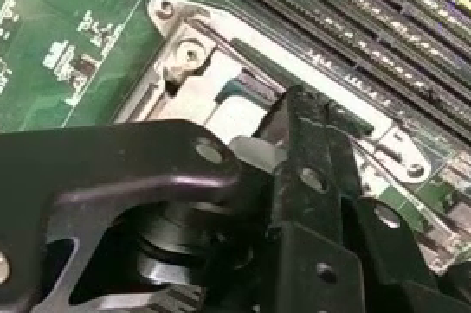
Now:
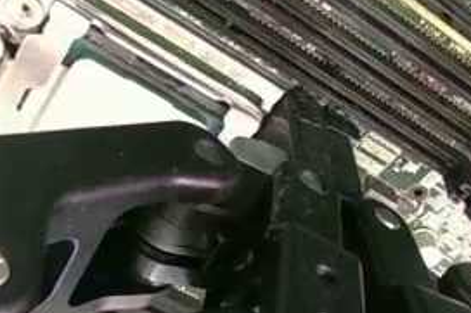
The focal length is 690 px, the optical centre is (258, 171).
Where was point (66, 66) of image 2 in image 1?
[218, 102]
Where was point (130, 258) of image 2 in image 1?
on the gripper
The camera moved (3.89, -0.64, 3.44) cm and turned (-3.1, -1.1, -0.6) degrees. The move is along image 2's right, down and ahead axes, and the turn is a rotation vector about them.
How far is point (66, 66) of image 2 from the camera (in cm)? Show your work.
Match in image 1: (218, 102)
Lens distortion: small
Without the rotation = (218, 102) rotated by (3.1, 1.1, 0.6) degrees = (232, 64)
Parallax in x = 232 - 66 = 166 px
Pixels from centre = 232 - 258 = -26 px
Depth = (focal length · move right - pixels from centre · move ahead) / parallax = (690 · 3.89 - (-26) · 3.44) / 166 = (2684.1 - (-89.44)) / 166 = 2773.54 / 166 = 16.7 cm
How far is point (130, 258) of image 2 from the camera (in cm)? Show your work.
Match in image 1: it moves with the camera, so can't triangulate
Estimated depth ≈ 10.7 cm
